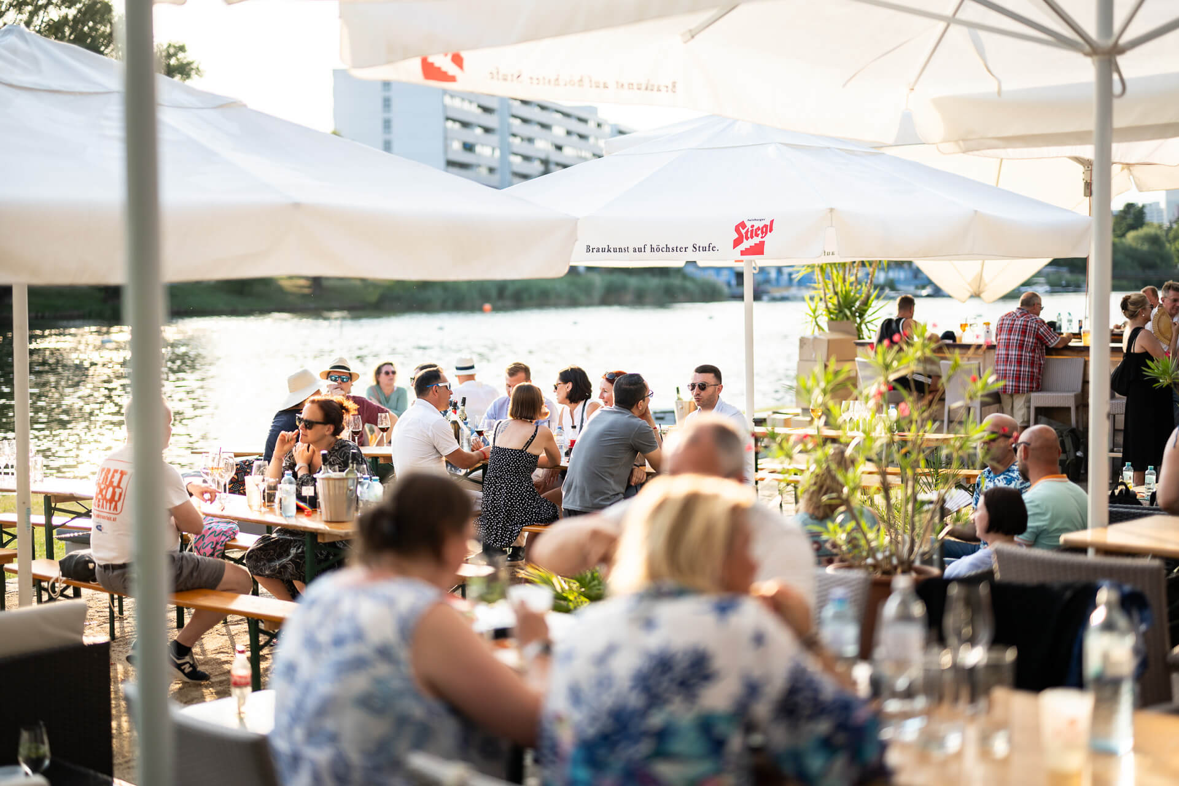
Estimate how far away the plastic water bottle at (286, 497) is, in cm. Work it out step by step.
Edge pixels: (286, 471), (288, 517)
Physical size: about 23.6 cm
Apparent size = sqrt((288 - 286)^2 + (517 - 471)^2) = 46 px
Focal length: about 1160 px
Depth = focal length * physical size / apparent size = 1160 * 23.6 / 46 = 595.1 cm
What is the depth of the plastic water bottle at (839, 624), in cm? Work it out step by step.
Edge pixels: (840, 586), (840, 658)
Physical size: about 16.0 cm
Apparent size = 658 - 586 = 72 px
Depth = focal length * physical size / apparent size = 1160 * 16.0 / 72 = 257.8 cm
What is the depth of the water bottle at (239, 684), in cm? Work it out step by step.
Edge pixels: (241, 644), (241, 725)
Physical size: about 22.1 cm
Apparent size = 725 - 644 = 81 px
Depth = focal length * physical size / apparent size = 1160 * 22.1 / 81 = 316.5 cm
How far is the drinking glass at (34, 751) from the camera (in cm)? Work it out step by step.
Edge pixels: (31, 724), (36, 773)
Physical size: about 13.1 cm
Apparent size = sqrt((36 - 31)^2 + (773 - 724)^2) = 49 px
Depth = focal length * physical size / apparent size = 1160 * 13.1 / 49 = 310.1 cm
